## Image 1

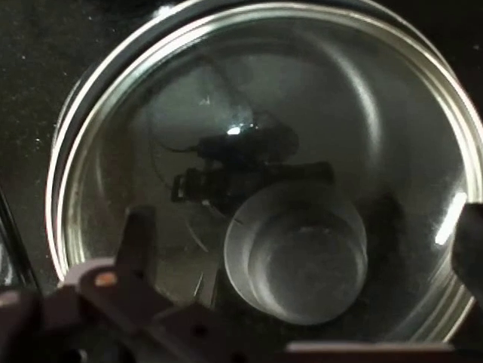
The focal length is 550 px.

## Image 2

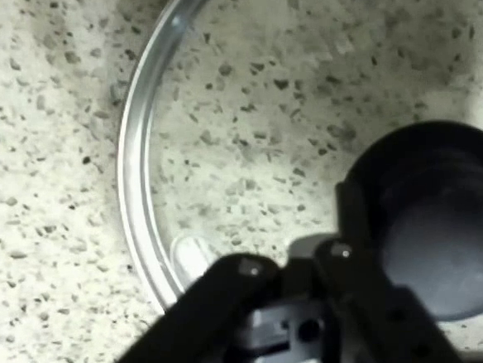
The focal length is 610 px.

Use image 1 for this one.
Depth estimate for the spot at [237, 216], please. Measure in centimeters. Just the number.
21.6
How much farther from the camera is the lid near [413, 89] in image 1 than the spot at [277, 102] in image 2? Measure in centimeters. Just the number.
6.1
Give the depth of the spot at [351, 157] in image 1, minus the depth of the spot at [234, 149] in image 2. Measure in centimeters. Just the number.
11.4
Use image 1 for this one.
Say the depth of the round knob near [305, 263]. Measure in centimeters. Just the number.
19.6
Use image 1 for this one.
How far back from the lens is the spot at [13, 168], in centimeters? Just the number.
31.2
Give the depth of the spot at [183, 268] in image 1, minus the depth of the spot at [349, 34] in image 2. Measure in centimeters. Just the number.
13.5
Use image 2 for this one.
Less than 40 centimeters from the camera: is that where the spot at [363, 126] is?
yes
